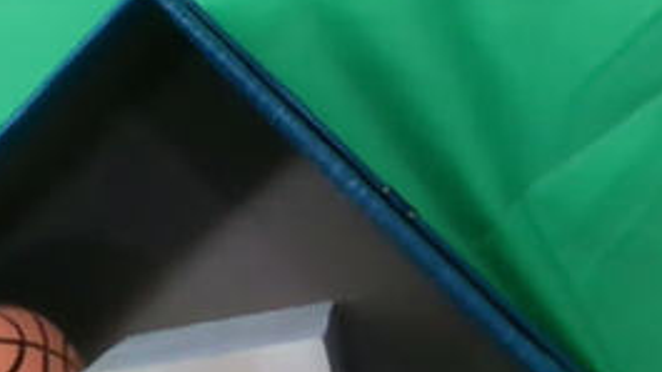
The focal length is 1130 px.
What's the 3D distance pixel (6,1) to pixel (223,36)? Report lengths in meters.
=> 0.07m.
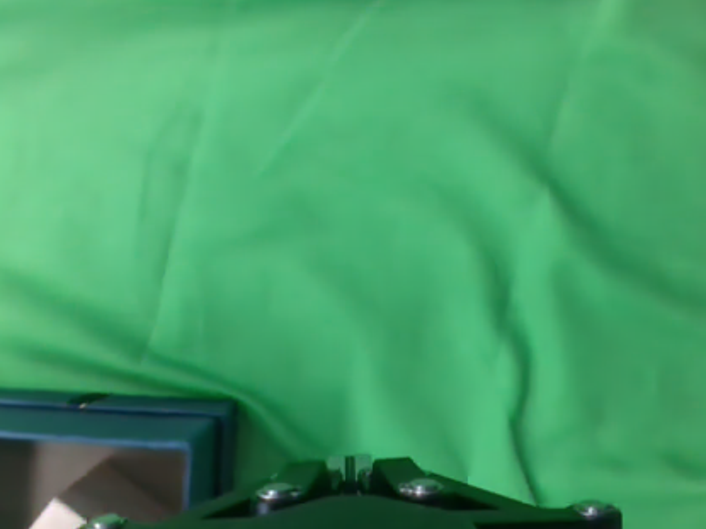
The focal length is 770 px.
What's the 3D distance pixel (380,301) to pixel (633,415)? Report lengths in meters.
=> 0.14m.
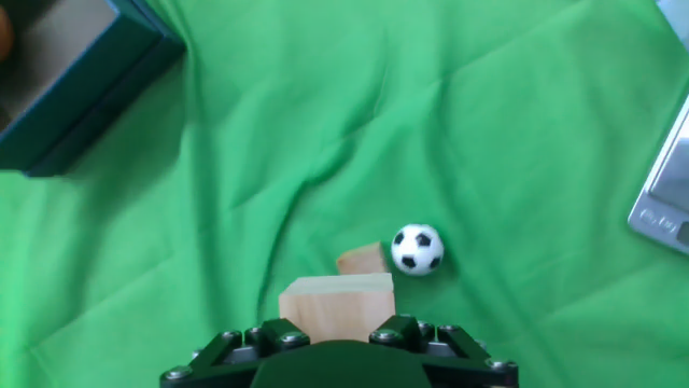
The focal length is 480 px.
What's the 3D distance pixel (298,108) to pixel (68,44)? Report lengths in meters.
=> 0.19m.
